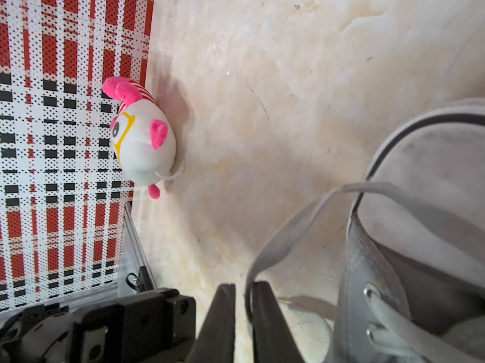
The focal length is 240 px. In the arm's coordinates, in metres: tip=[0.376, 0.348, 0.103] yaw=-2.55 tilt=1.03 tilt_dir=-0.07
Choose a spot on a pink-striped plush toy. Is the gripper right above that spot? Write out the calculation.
Pink-striped plush toy: at (142, 140)
Where the gripper would land: (356, 261)
Error right in the picture ≈ -0.262 m
Error up in the picture ≈ 0.101 m
Picture right, in the arm's axes = (cos(yaw), sin(yaw)) = (cos(-2.55), sin(-2.55)) = (-0.830, -0.558)
Picture up, in the arm's axes = (-sin(yaw), cos(yaw)) = (0.558, -0.830)
Move = error right × picture right + error up × picture up = -0.262 × (-0.830, -0.558) + 0.101 × (0.558, -0.830) = (0.274, 0.062) m
Goal = tip + move = (0.376, 0.348) + (0.274, 0.062) = (0.650, 0.410) m
Length of the move = √(0.274² + 0.062²) = 0.281 m
Lined up (within 0.02 m)? 0.281 ≥ 0.02, so no
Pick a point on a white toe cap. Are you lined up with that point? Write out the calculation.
White toe cap: at (470, 176)
Where the gripper would land: (356, 261)
Error right in the picture ≈ 0.061 m
Error up in the picture ≈ 0.046 m
Picture right, in the arm's axes = (cos(yaw), sin(yaw)) = (cos(-2.55), sin(-2.55)) = (-0.830, -0.558)
Picture up, in the arm's axes = (-sin(yaw), cos(yaw)) = (0.558, -0.830)
Move = error right × picture right + error up × picture up = 0.061 × (-0.830, -0.558) + 0.046 × (0.558, -0.830) = (-0.025, -0.072) m
Goal = tip + move = (0.376, 0.348) + (-0.025, -0.072) = (0.351, 0.276) m
Length of the move = √((-0.025)² + (-0.072)²) = 0.076 m
Lined up (within 0.02 m)? 0.076 ≥ 0.02, so no
